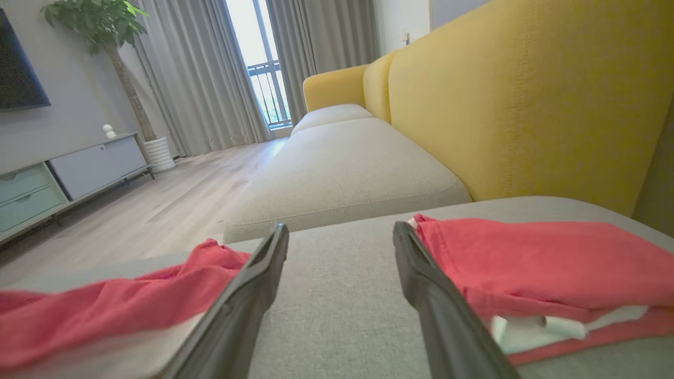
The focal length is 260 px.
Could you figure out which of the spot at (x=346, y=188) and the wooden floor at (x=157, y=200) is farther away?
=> The wooden floor at (x=157, y=200).
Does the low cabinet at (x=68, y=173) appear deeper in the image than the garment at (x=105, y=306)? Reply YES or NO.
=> YES.
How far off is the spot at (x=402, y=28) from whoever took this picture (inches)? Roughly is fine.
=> 81 in.
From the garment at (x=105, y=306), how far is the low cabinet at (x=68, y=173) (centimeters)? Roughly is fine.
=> 242 cm.
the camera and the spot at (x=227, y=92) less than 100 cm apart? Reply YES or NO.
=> NO.
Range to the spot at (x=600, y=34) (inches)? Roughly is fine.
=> 14 in.
